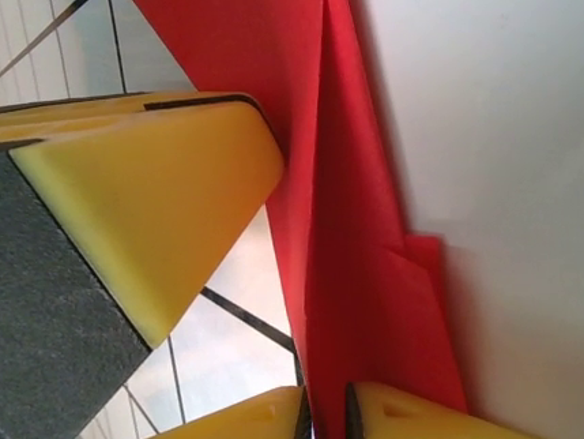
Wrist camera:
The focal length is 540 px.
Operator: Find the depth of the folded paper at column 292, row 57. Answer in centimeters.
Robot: 9.0 cm
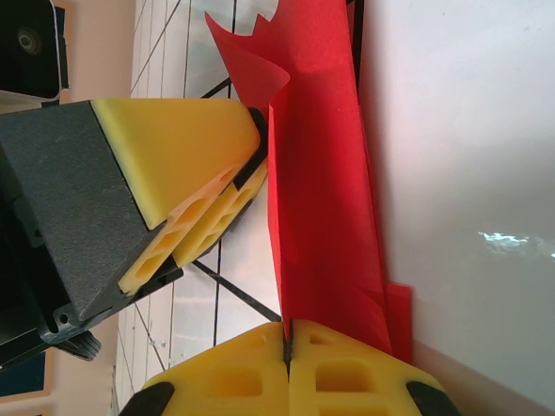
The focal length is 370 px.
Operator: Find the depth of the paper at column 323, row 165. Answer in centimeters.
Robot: 10.3 cm
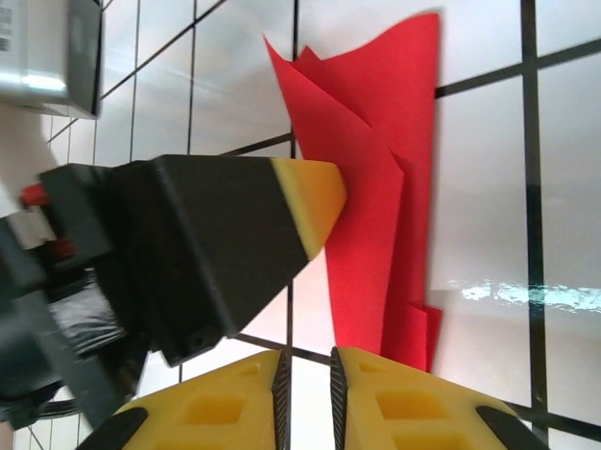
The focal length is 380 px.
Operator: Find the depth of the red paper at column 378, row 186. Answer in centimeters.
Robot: 14.2 cm
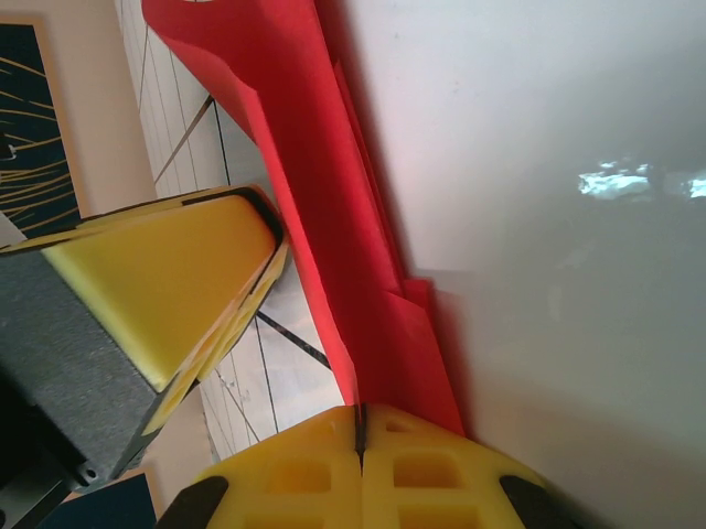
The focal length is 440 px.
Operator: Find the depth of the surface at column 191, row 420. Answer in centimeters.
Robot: 75.0 cm
